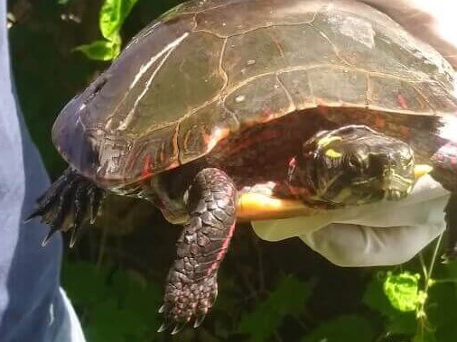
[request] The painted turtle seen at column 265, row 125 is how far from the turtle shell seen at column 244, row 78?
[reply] approximately 0.018 m
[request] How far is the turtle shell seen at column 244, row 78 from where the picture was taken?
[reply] approximately 0.363 m
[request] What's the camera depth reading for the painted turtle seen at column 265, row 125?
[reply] approximately 0.373 m
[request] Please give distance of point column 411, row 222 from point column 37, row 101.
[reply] approximately 0.213 m
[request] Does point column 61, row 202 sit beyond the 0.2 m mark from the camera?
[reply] yes
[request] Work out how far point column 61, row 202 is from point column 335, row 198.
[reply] approximately 0.106 m
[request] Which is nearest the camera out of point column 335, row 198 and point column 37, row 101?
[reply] point column 335, row 198
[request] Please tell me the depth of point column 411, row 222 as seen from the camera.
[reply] approximately 0.408 m
